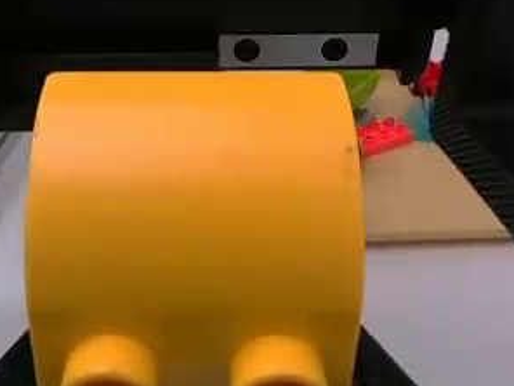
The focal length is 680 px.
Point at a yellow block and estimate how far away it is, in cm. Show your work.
Pixel: (195, 240)
Endpoints: (26, 287), (362, 287)
Size in the image = 362 - 26 = 336 px
Real size ≈ 3.0 cm
Distance = focal length × real size / size in the image = 680 × 3.0 / 336 = 6.1 cm
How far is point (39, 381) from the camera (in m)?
0.069
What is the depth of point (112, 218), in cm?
6.2
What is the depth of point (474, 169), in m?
0.120
